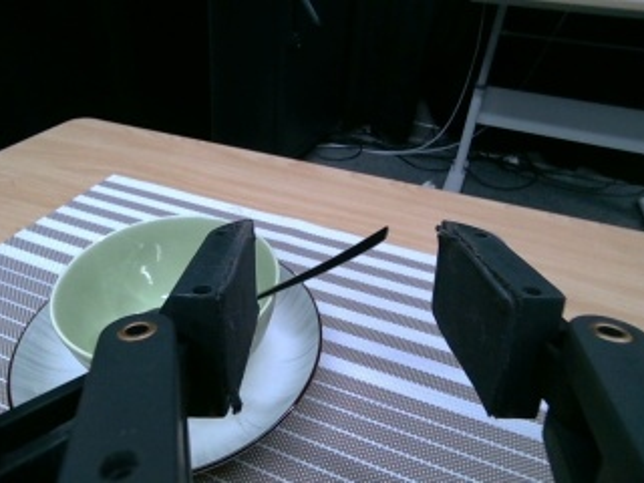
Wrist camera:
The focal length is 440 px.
Quick one: the spot at (331, 198) or the spot at (532, 79), which is farther out from the camera? Answer in a sentence. Answer: The more distant is the spot at (532, 79).
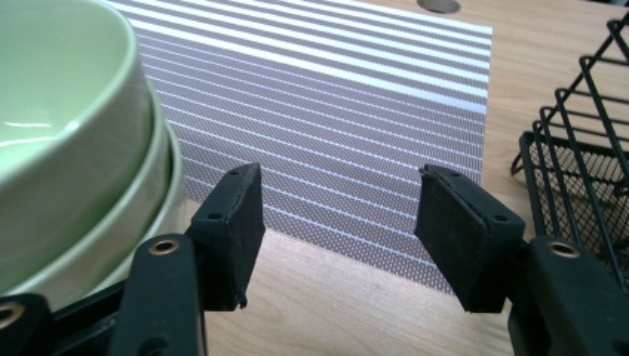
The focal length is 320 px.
Quick one: the spot at (306, 20) or the spot at (233, 321), which is farther out from the camera? Answer in a sentence. Answer: The more distant is the spot at (306, 20).
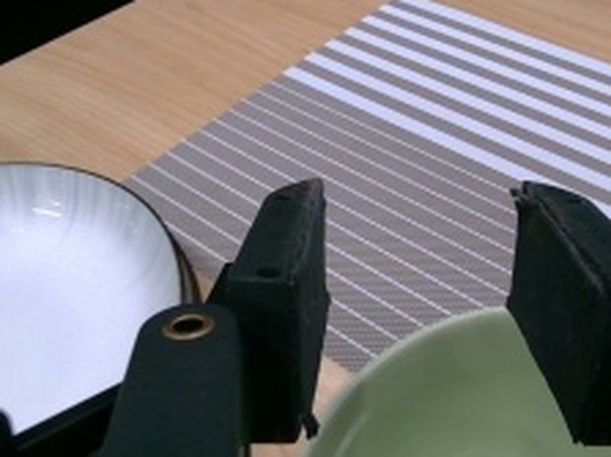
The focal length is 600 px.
Quick one: the spot at (121, 242) or the spot at (245, 39), which is farther out from the camera? Answer in a sentence. Answer: The more distant is the spot at (245, 39).
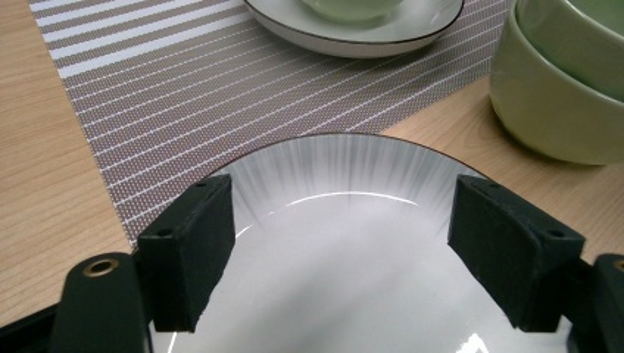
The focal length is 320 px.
Quick one: the spot at (65, 222) or the spot at (495, 72), which is farther out from the camera? Answer in a sentence. Answer: The more distant is the spot at (495, 72).
